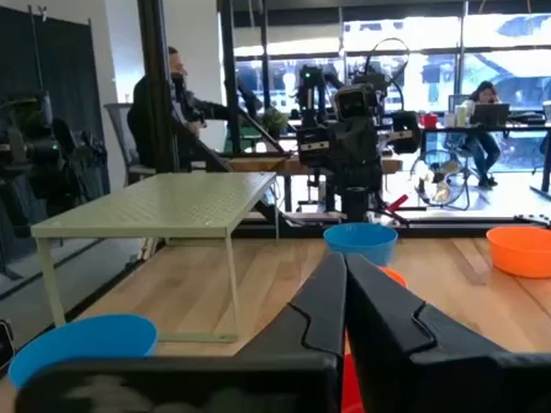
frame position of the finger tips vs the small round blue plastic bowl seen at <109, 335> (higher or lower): higher
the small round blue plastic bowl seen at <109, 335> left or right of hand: left
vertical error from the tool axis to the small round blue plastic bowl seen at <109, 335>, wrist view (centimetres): down by 21
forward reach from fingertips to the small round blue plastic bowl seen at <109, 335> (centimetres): 24
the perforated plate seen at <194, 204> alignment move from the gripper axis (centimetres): left by 16, down by 12
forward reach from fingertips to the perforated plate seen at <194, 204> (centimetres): 38
